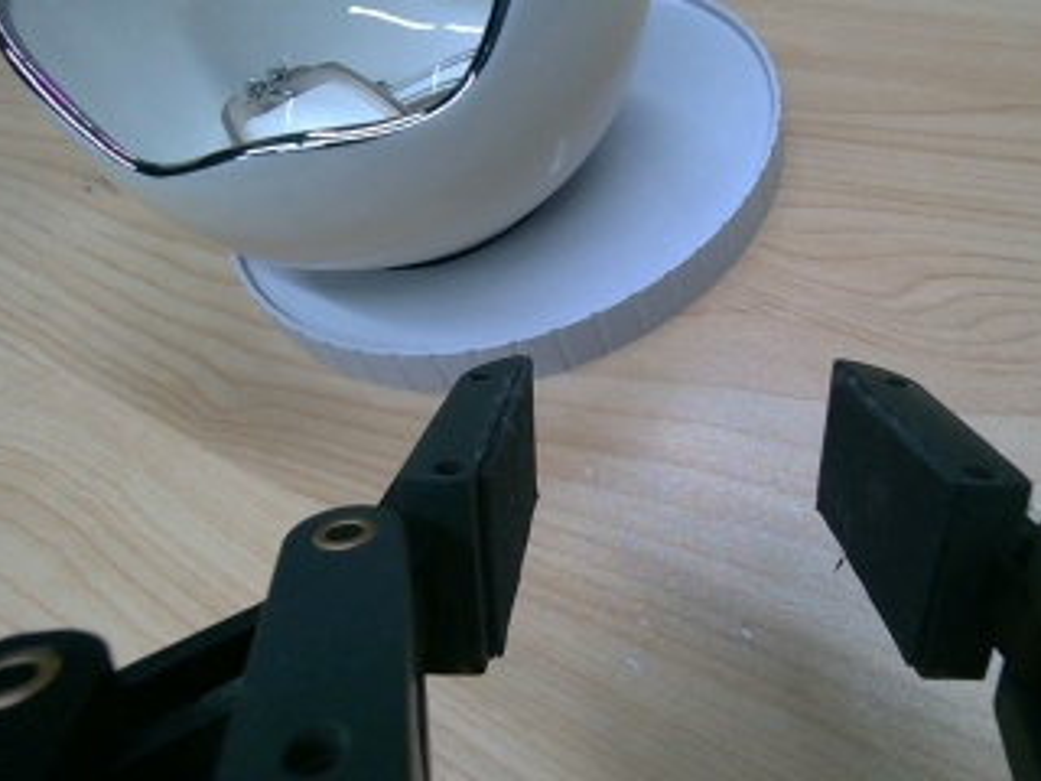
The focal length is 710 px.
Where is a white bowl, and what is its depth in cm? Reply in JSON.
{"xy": [343, 135], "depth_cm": 12.5}
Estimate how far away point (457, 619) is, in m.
0.08
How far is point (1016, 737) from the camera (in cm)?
6.9
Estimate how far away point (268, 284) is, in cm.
19.4
